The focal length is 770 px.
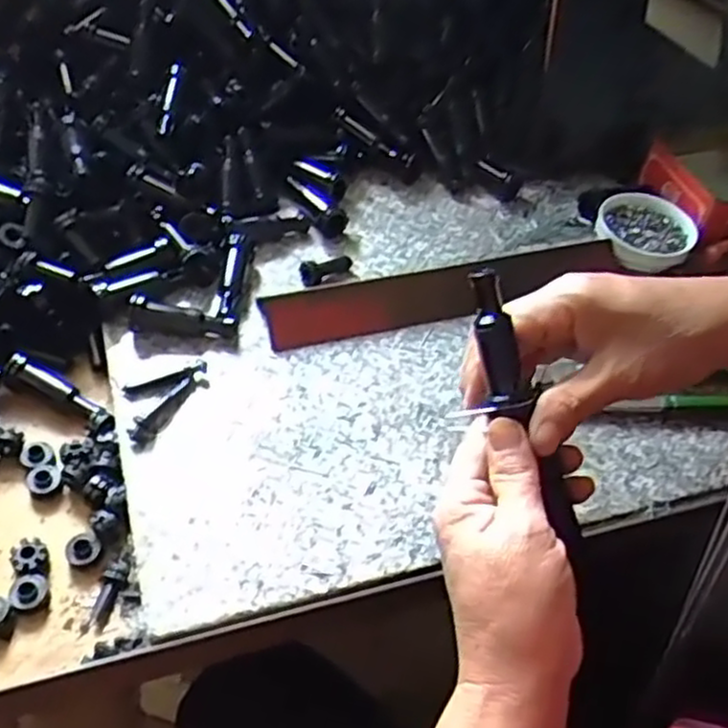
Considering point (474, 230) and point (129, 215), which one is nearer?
point (129, 215)

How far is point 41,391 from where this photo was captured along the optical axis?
48.7 centimetres

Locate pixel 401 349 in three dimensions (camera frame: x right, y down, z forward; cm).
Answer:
(2.5, -1.0, 51.3)

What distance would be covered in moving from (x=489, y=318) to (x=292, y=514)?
0.530 ft

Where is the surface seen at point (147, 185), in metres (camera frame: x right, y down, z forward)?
(-0.154, -0.127, 0.546)

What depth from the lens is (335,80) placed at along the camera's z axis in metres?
0.62

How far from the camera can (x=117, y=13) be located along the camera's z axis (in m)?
0.64

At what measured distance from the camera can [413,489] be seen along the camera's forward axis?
445 mm

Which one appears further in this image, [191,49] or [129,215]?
[191,49]

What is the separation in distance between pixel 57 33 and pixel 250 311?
308 mm

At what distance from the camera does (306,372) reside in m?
0.49

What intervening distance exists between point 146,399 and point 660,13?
1.772ft

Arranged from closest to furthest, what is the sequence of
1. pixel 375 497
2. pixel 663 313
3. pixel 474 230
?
pixel 663 313, pixel 375 497, pixel 474 230

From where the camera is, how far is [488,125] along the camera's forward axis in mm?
652

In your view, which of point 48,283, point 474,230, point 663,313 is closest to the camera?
point 663,313

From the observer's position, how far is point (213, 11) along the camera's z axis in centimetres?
61.3

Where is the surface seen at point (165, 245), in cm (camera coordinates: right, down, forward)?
(-13.5, -8.0, 52.0)

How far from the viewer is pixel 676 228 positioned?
59.4 centimetres

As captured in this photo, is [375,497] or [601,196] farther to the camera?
[601,196]

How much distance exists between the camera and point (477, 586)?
0.32 m

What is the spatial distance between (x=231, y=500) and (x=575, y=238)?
1.146 feet

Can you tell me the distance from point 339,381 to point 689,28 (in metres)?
0.50

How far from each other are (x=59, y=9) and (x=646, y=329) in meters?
0.56
